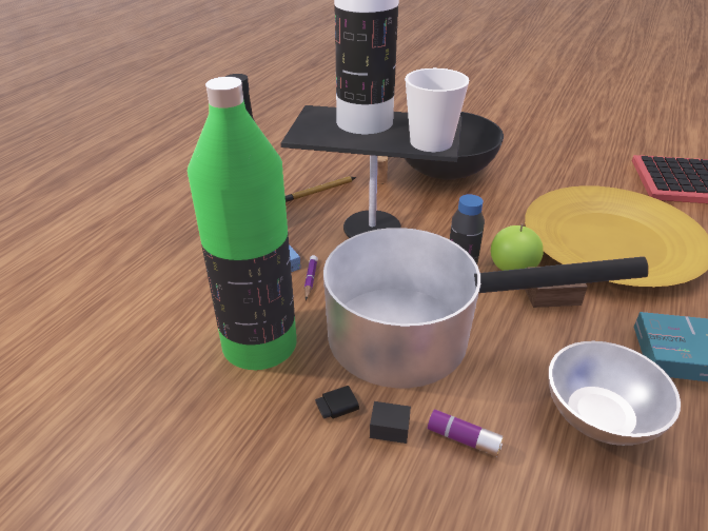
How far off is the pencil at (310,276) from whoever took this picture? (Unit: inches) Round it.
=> The pencil at (310,276) has a depth from the camera of 30 inches.
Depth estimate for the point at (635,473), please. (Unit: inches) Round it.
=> From the lens, the point at (635,473) is about 22 inches away.
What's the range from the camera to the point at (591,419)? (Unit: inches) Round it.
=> The point at (591,419) is at a depth of 23 inches.
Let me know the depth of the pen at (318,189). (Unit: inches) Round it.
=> In camera coordinates, the pen at (318,189) has a depth of 37 inches.
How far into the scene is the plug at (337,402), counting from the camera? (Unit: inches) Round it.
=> From where the picture was taken, the plug at (337,402) is about 24 inches away.
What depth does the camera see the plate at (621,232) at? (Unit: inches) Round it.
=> The picture puts the plate at (621,232) at a depth of 34 inches.
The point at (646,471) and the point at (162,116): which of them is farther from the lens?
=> Of the two, the point at (646,471) and the point at (162,116), the farther is the point at (162,116).
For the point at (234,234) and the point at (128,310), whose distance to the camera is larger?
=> In this photo, of the point at (234,234) and the point at (128,310), the more distant one is the point at (128,310).
